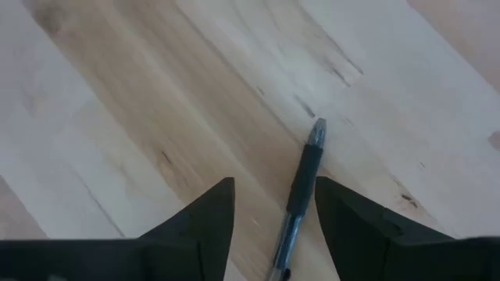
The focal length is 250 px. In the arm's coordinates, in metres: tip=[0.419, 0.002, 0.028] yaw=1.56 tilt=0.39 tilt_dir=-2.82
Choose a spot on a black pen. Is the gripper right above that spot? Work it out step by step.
Black pen: pixel (301, 186)
Spot straight below the gripper: (278, 174)
Gap right in the image ≈ 0.013 m
Gap up in the image ≈ -0.006 m
Image right, in the arm's axes = (cos(yaw), sin(yaw)) = (cos(1.56), sin(1.56)) = (0.011, 1.000)
Image up, in the arm's axes = (-sin(yaw), cos(yaw)) = (-1.000, 0.011)
Move = gap right · image right + gap up · image up = 0.013 · (0.011, 1.000) + (-0.006) · (-1.000, 0.011) = (0.006, 0.013) m
Goal = tip + move = (0.419, 0.002) + (0.006, 0.013) = (0.425, 0.015) m
Distance to move = √(0.006² + 0.013²) = 0.014 m
Lined up (within 0.02 m)? 0.014 < 0.02, so yes
